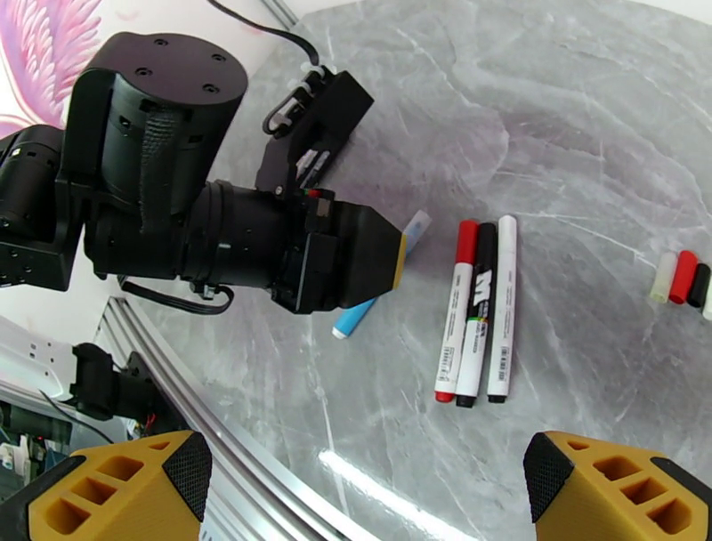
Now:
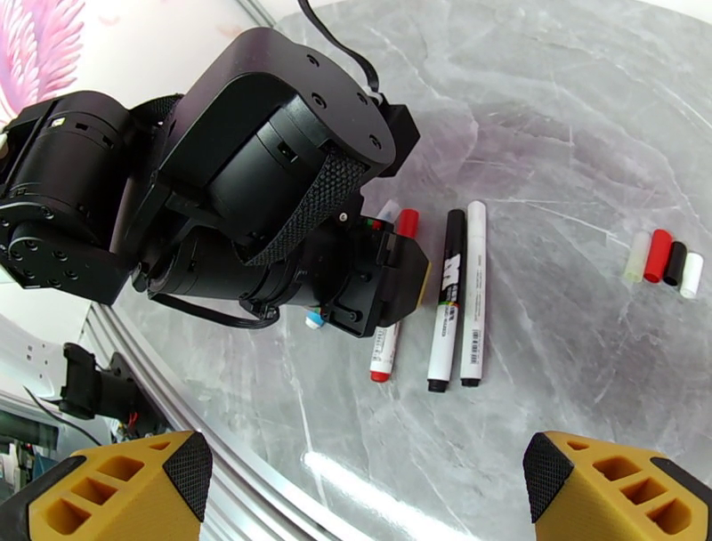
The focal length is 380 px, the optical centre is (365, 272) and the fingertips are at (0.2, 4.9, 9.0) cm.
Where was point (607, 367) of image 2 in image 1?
[629, 387]
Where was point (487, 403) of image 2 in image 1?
[512, 419]
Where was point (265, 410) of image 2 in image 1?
[288, 418]
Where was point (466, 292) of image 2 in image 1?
[496, 308]
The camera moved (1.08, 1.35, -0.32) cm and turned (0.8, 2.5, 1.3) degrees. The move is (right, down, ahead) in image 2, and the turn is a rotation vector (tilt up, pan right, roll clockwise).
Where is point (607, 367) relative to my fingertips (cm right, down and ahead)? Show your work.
Same point in image 1: (629, 387)
Lens distortion: too large to triangulate
Depth by eye ≈ 21.4 cm
Right of the camera ≈ 16.9 cm
Down from the camera ≈ 6.6 cm
From the fingertips = (right, down, depth) - fingertips = (16.9, 6.6, 21.4) - (0.2, 4.9, 9.0) = (16.7, 1.7, 12.4) cm
Would closing now pinch that exact spot? no
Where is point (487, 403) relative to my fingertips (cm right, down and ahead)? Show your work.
Same point in image 1: (512, 419)
Lens distortion: too large to triangulate
Depth by eye ≈ 24.7 cm
Right of the camera ≈ 8.7 cm
Down from the camera ≈ 9.3 cm
From the fingertips = (right, down, depth) - fingertips = (8.7, 9.3, 24.7) - (0.2, 4.9, 9.0) = (8.5, 4.4, 15.7) cm
Would closing now pinch that exact spot? no
